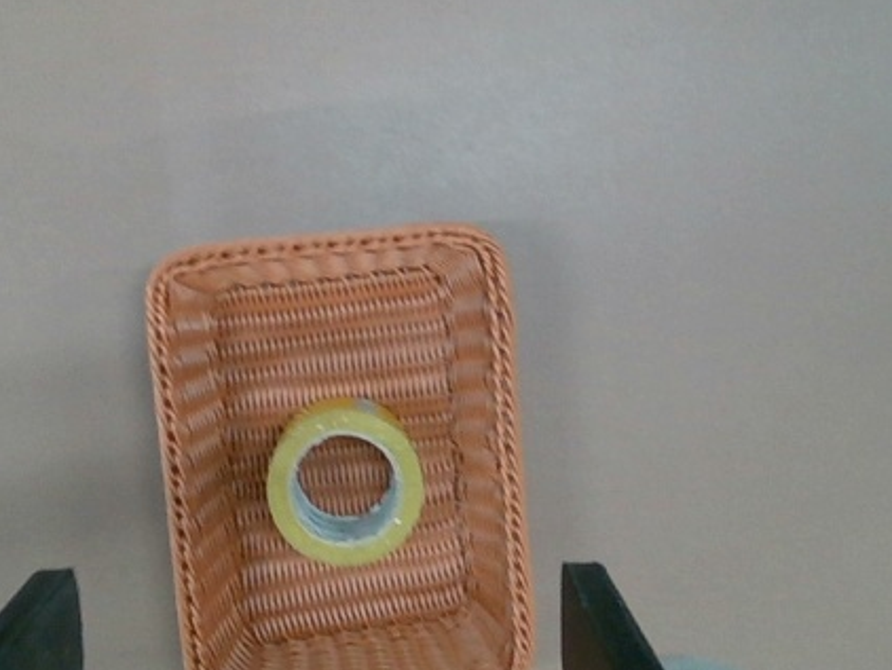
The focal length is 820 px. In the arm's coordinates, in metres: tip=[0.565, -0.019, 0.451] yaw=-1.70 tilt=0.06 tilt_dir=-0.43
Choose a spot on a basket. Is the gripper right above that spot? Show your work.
Basket: pixel (385, 315)
Where the gripper would land: (344, 330)
Gap right in the image ≈ 0.031 m
Gap up in the image ≈ 0.010 m
Image right, in the arm's axes = (cos(yaw), sin(yaw)) = (cos(-1.70), sin(-1.70)) = (-0.129, -0.992)
Image up, in the arm's axes = (-sin(yaw), cos(yaw)) = (0.992, -0.129)
Move = gap right · image right + gap up · image up = 0.031 · (-0.129, -0.992) + 0.010 · (0.992, -0.129) = (0.006, -0.032) m
Target = tip + move = (0.565, -0.019) + (0.006, -0.032) = (0.571, -0.051) m
Length of the move = √(0.006² + (-0.032)²) = 0.033 m
Lined up (within 0.02 m)? 0.033 ≥ 0.02, so no
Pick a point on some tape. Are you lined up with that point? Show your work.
Tape: pixel (330, 537)
Where the gripper would land: (344, 330)
Gap right in the image ≈ -0.010 m
Gap up in the image ≈ -0.145 m
Image right, in the arm's axes = (cos(yaw), sin(yaw)) = (cos(-1.70), sin(-1.70)) = (-0.129, -0.992)
Image up, in the arm's axes = (-sin(yaw), cos(yaw)) = (0.992, -0.129)
Move = gap right · image right + gap up · image up = -0.010 · (-0.129, -0.992) + (-0.145) · (0.992, -0.129) = (-0.143, 0.029) m
Target = tip + move = (0.565, -0.019) + (-0.143, 0.029) = (0.422, 0.010) m
Length of the move = √((-0.143)² + 0.029²) = 0.146 m
Lined up (within 0.02 m)? 0.146 ≥ 0.02, so no
